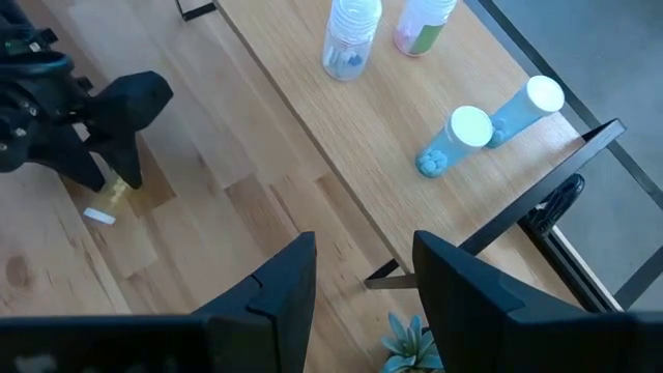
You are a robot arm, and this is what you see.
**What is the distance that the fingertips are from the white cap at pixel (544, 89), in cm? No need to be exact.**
18 cm.

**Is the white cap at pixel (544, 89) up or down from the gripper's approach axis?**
Up.

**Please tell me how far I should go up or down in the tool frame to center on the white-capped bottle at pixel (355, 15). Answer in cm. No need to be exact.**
8 cm up.

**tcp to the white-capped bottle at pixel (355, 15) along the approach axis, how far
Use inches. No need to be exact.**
6 in.

